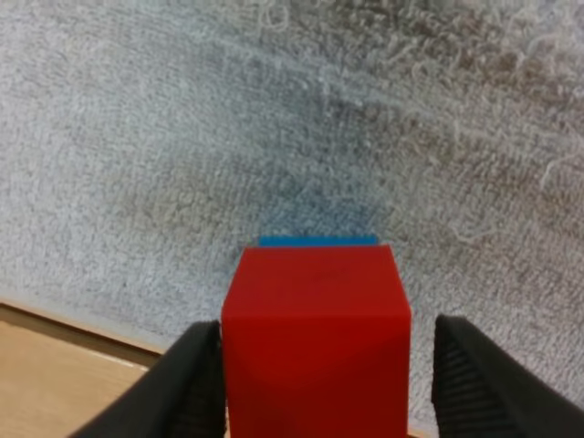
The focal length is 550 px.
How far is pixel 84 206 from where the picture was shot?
190mm

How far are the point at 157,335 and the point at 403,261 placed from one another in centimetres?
9.6

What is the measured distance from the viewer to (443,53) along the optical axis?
0.165 m

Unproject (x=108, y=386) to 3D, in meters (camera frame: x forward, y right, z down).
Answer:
(0.222, -0.075, 0.063)

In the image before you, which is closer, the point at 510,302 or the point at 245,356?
the point at 245,356

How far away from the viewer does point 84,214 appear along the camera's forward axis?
0.191 metres

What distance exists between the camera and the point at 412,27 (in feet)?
0.533

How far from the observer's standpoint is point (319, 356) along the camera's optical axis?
12.9 cm

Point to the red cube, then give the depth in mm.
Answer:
(315,338), 128 mm

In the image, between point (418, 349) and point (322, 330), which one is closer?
point (322, 330)

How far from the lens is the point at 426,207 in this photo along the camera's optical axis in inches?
7.32

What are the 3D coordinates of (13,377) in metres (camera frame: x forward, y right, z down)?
(0.222, -0.113, 0.059)

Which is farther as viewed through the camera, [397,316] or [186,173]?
[186,173]

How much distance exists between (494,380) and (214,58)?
0.403 ft

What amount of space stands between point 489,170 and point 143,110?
0.112 metres

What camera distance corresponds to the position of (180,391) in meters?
0.093

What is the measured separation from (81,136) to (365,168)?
0.302 ft

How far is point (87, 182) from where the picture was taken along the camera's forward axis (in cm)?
18.6
